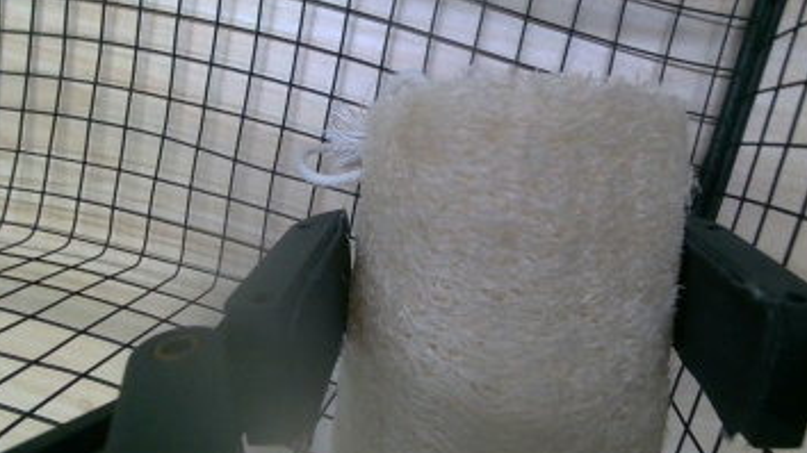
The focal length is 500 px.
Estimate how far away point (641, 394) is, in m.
0.077
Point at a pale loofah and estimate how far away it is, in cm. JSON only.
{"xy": [527, 183], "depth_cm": 6.8}
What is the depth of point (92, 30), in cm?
15.3
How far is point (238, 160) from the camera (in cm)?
15.3
